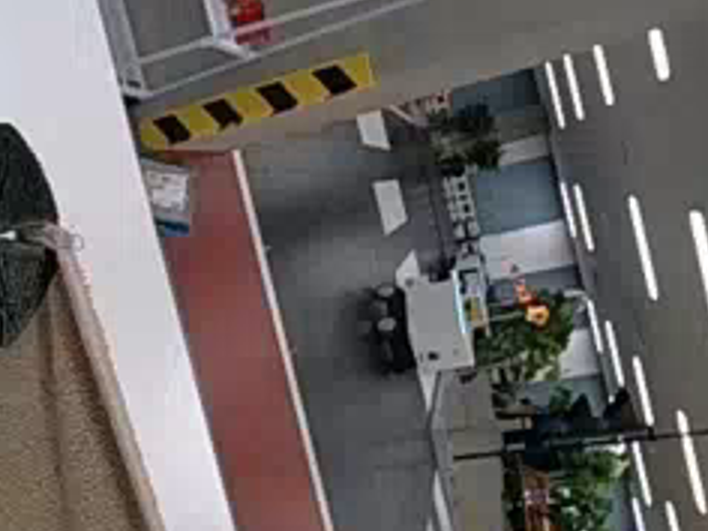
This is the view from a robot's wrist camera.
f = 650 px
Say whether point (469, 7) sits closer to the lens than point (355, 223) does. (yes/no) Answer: Yes.
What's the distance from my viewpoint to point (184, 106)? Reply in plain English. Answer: The depth is 2.03 meters.
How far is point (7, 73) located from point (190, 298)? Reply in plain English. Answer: About 1.93 meters, straight-line.
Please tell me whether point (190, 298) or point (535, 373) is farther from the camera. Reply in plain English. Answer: point (535, 373)
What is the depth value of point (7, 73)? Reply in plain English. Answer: Roughly 0.36 meters from the viewpoint.
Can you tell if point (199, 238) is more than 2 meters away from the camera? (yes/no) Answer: Yes.
